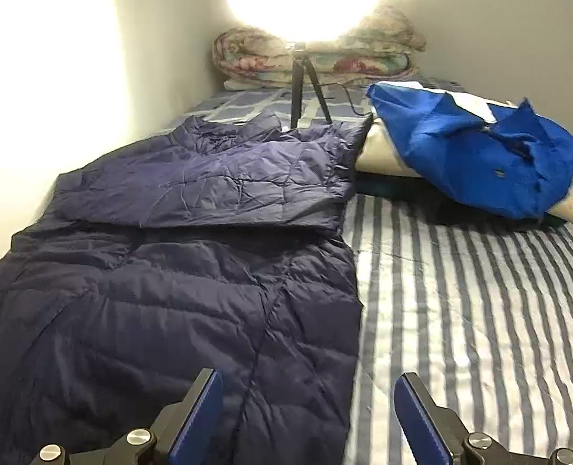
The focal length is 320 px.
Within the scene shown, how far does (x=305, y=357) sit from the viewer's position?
21.5 centimetres

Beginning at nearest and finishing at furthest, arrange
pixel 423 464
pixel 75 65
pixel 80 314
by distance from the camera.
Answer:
1. pixel 423 464
2. pixel 80 314
3. pixel 75 65

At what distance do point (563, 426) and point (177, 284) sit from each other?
13.50 inches

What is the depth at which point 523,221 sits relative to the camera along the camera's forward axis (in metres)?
0.342

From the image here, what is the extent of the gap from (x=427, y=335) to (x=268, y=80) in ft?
3.799

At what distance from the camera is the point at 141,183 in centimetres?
46.3

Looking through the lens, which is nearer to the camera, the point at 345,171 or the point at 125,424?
the point at 125,424

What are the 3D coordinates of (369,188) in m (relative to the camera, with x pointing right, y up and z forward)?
(0.104, 0.058, 0.398)

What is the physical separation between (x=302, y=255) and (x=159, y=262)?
0.466 ft

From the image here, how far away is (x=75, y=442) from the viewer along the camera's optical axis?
0.161 meters

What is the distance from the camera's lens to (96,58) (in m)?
0.724

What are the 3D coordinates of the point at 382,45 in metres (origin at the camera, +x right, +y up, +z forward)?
(0.311, 0.660, 0.952)

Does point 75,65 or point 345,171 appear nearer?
point 345,171

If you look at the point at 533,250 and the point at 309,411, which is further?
the point at 533,250

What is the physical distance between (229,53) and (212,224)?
1.023m

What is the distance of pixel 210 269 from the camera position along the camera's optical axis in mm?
294

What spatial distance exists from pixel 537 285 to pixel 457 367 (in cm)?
14.6

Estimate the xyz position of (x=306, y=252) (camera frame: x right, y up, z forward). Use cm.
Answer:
(1.8, -1.9, 29.6)

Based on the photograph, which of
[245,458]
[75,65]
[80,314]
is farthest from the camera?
[75,65]

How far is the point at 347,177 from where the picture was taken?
0.369 m

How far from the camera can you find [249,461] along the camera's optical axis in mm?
157

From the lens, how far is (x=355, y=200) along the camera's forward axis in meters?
0.397

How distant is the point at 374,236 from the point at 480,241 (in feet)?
0.403
